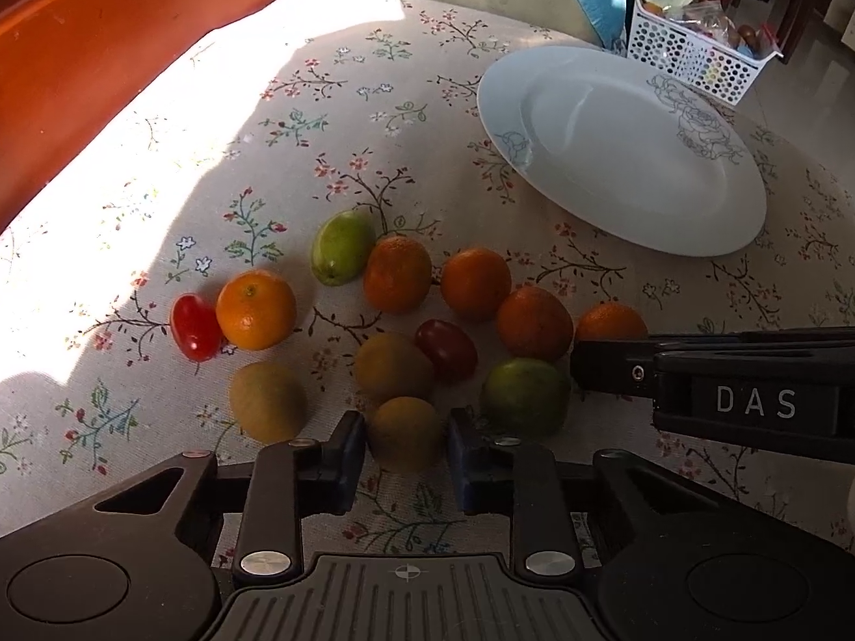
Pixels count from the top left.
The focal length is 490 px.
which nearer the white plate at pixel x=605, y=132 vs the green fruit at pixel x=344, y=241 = The green fruit.
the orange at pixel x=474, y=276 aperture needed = 2.7 cm.
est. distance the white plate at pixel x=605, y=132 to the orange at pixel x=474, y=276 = 17.1 cm.
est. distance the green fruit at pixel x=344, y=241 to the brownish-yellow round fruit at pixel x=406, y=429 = 9.0 cm.
